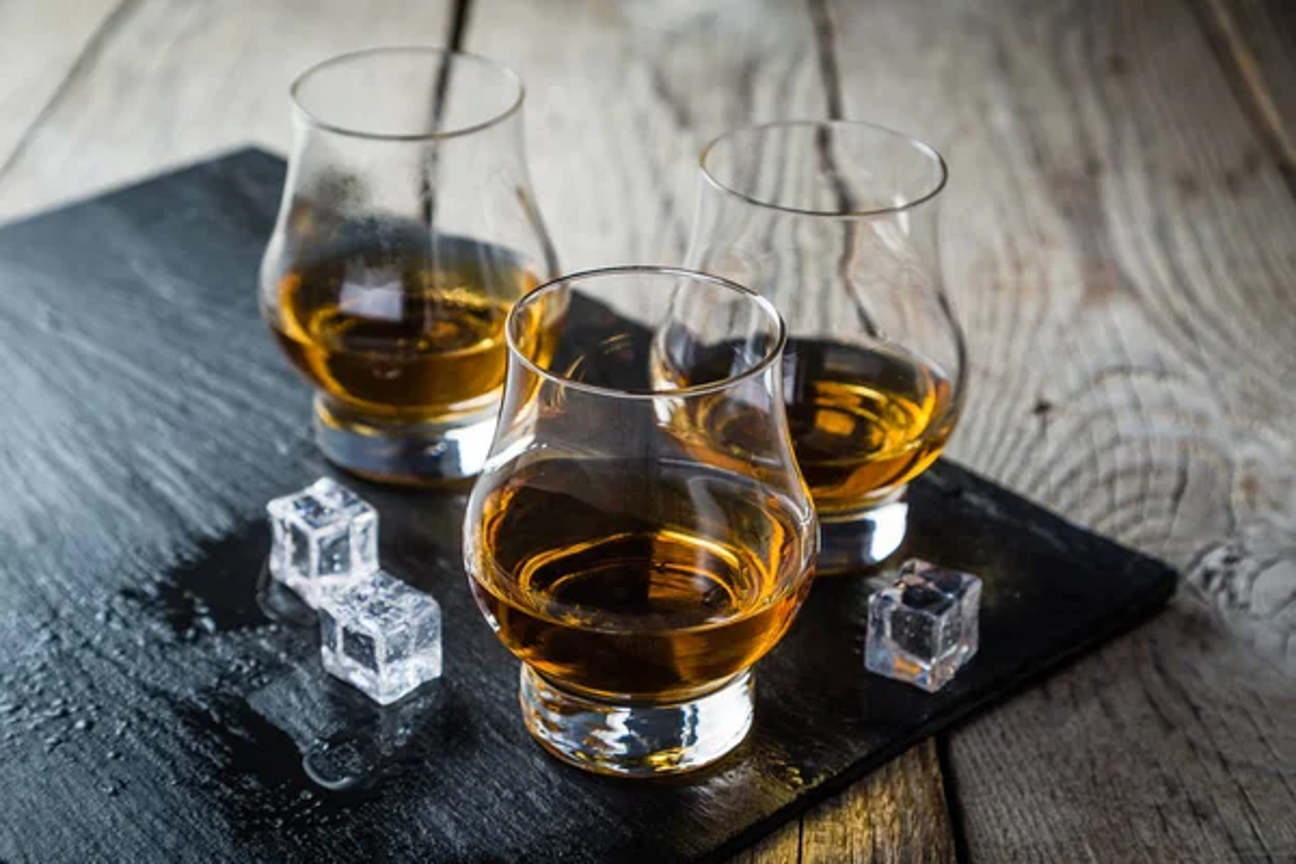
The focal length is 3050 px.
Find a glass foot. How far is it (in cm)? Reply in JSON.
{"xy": [638, 729], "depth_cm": 68.7}
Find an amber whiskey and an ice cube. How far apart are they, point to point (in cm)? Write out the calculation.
Amber whiskey: pixel (638, 575), depth: about 67.3 cm
Ice cube: pixel (923, 625), depth: about 72.2 cm
Offset across the image: about 6.9 cm
Depth offset = 72.2 - 67.3 = 4.9 cm
Total distance = sqrt(offset across the image^2 + depth offset^2) = sqrt(6.9^2 + 4.9^2) = 8.5 cm
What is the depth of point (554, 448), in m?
0.67
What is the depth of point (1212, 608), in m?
0.79
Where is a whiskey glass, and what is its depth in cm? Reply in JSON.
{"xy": [638, 515], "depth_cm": 67.6}
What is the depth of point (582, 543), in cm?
67.9
